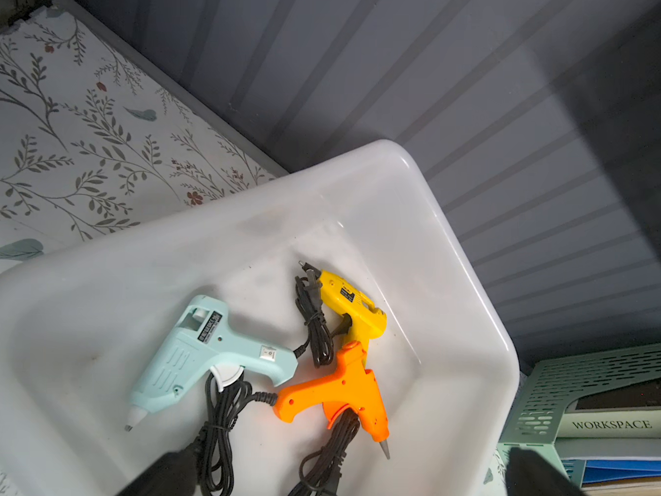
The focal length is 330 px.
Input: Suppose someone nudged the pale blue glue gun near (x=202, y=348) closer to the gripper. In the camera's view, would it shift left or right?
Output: Right.
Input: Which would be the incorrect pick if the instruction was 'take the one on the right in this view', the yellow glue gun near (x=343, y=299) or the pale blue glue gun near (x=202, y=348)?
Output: The pale blue glue gun.
